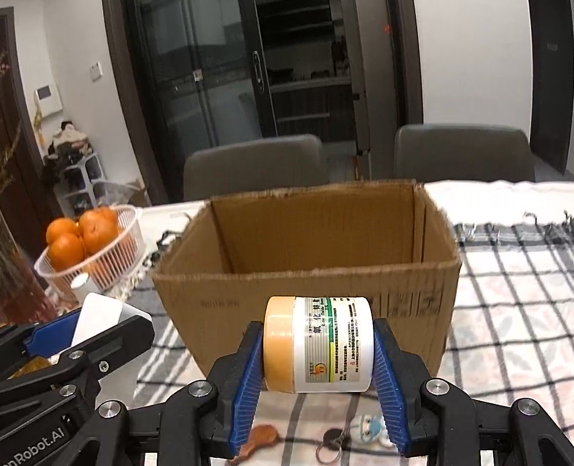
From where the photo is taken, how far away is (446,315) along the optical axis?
199 mm

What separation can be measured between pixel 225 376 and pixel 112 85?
1.909 meters

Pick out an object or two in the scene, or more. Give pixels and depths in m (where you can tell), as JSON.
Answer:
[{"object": "open brown cardboard box", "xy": [312, 282], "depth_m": 0.200}, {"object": "dark metal key ring", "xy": [331, 442]}, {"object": "orange lid", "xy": [279, 345], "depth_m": 0.104}, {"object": "little white-and-blue figurine", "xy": [371, 427], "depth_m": 0.214}]

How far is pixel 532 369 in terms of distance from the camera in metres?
0.227

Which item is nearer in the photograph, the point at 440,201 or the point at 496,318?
the point at 496,318

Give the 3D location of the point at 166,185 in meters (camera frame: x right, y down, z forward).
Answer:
(-0.768, -0.304, 1.874)

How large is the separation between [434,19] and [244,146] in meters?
1.075

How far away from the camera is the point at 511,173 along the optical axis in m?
0.612

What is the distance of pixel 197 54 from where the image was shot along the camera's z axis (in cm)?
141.5

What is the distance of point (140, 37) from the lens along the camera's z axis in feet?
4.533

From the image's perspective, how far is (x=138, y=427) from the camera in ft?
0.213

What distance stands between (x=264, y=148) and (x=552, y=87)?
3.120m

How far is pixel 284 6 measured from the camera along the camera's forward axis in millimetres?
2761

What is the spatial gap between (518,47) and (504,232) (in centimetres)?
124.1

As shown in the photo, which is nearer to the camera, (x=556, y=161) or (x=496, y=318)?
(x=496, y=318)

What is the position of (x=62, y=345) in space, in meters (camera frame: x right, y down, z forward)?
(-0.131, 0.061, 0.138)

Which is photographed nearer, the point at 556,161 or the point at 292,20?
the point at 556,161

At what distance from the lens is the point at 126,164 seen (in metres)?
1.711
